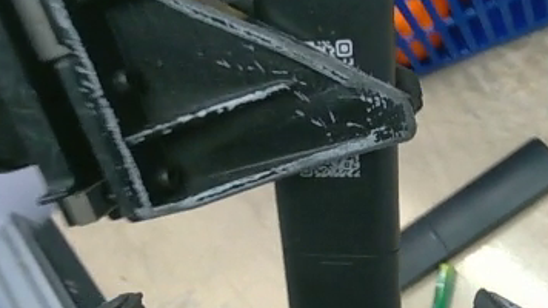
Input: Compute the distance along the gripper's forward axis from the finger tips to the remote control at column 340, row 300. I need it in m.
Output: 0.03 m.
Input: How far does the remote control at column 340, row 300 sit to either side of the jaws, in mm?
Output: Right 11 mm.
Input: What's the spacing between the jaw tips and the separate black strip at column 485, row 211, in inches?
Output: 11 in.
